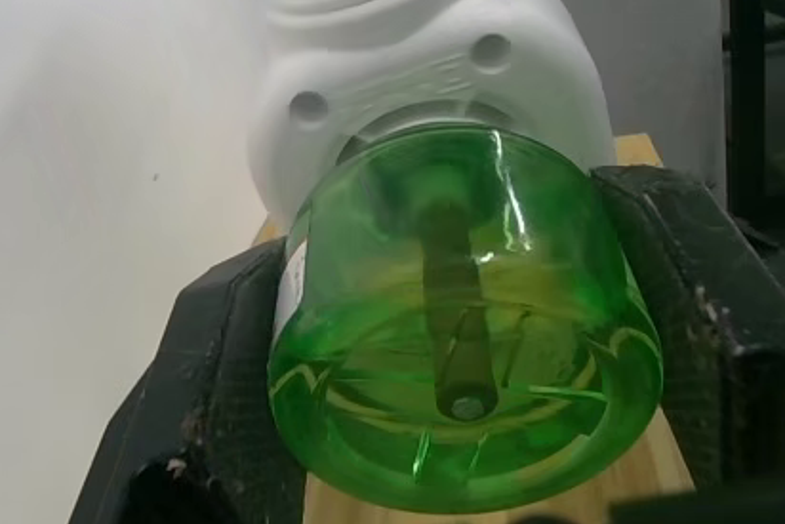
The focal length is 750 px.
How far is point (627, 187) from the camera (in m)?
0.088
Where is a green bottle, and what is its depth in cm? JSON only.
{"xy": [492, 254], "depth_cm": 7.9}
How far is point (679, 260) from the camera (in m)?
0.074
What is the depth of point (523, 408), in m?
0.087
